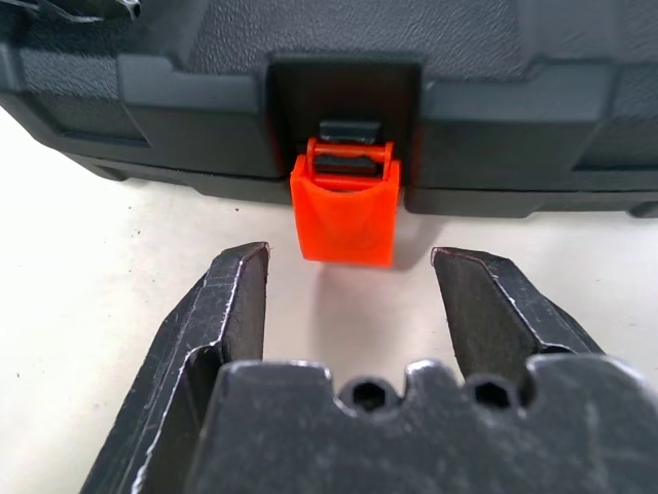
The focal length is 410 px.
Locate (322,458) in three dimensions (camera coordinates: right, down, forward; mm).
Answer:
(0, 25, 48)

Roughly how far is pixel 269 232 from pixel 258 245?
1.60 inches

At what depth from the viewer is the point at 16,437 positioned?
0.395 ft

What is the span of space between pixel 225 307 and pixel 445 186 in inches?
2.65

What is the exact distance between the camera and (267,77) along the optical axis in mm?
87

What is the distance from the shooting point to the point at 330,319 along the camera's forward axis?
0.122 metres

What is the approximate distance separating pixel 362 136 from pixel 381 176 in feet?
0.035

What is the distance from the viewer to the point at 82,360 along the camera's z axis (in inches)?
5.08

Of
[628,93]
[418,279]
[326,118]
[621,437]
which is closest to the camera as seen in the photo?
[621,437]

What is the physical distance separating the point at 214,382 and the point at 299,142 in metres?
0.068

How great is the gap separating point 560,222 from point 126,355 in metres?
0.142

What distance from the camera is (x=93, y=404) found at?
0.123 m

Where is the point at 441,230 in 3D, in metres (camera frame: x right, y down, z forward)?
(0.037, -0.005, 0.129)

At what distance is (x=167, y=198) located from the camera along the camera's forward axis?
0.495ft

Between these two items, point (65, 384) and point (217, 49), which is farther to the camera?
point (65, 384)

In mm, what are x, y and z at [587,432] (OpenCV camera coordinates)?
(32, 23, 49)

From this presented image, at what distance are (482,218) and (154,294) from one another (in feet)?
0.361

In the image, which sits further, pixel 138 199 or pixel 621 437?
pixel 138 199

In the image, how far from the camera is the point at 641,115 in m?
0.078

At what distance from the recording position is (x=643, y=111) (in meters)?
0.077

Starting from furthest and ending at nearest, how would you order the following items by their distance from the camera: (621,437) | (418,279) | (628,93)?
(418,279), (628,93), (621,437)

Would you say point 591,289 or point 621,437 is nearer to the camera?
point 621,437

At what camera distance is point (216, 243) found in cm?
14.0
